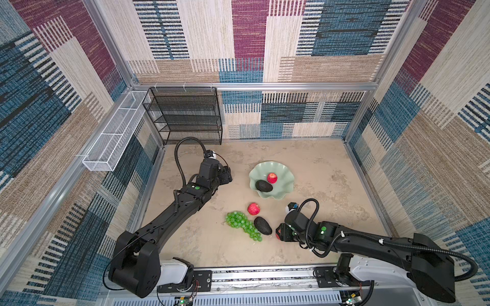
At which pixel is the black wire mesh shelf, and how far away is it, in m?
(181, 115), 1.121 m
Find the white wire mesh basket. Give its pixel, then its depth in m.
(103, 155), 0.713 m
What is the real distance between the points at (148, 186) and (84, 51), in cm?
66.3
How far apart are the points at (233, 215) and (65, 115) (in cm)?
70.0
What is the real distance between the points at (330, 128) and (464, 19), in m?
0.691
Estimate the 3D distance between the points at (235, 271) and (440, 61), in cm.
105.9
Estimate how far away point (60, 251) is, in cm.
58.8
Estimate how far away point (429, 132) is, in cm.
69.7
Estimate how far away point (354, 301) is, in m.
0.709
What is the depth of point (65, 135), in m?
0.610
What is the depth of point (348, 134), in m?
1.225
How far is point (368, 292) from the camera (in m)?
0.720
